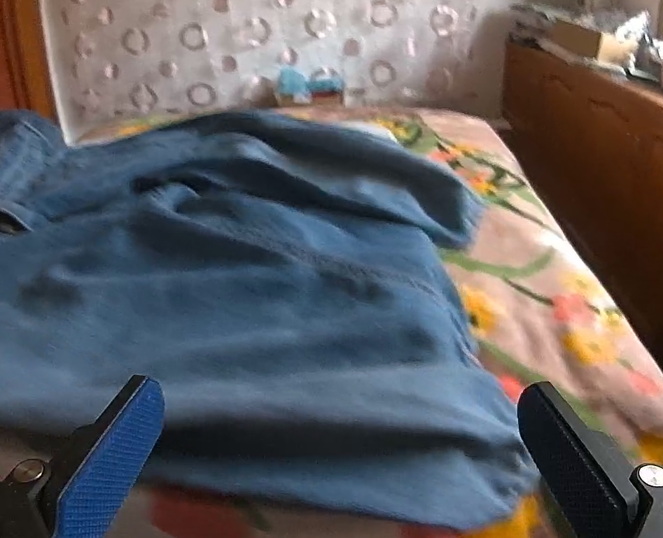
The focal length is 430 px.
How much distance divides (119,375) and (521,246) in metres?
0.72

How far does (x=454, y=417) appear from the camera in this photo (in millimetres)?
174

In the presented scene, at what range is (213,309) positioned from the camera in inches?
9.61

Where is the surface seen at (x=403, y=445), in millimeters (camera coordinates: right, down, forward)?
(29, 73, 166)

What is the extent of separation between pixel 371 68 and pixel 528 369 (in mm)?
1835

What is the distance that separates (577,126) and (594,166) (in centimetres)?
19.5

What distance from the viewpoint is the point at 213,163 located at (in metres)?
0.33

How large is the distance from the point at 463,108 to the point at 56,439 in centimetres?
225.4

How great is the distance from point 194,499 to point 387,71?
212.8cm

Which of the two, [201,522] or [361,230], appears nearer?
[201,522]

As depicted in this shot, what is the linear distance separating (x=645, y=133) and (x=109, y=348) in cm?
139.7

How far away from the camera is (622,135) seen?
111.6 cm

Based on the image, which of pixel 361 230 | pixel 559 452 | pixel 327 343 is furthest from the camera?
pixel 361 230

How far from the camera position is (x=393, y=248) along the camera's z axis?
0.942 ft

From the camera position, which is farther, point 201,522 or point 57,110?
point 57,110

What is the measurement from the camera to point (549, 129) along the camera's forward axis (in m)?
1.61

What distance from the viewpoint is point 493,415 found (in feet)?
0.61

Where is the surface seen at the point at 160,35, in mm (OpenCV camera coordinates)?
(-872, -1172, 1823)

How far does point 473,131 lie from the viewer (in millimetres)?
1316

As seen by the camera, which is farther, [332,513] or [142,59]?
[142,59]

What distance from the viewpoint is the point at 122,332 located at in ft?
0.76

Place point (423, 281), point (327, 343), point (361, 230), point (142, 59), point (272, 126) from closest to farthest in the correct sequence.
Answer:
point (327, 343) < point (423, 281) < point (361, 230) < point (272, 126) < point (142, 59)

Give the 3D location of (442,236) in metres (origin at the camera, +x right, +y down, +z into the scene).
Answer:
(0.087, -0.026, 0.330)
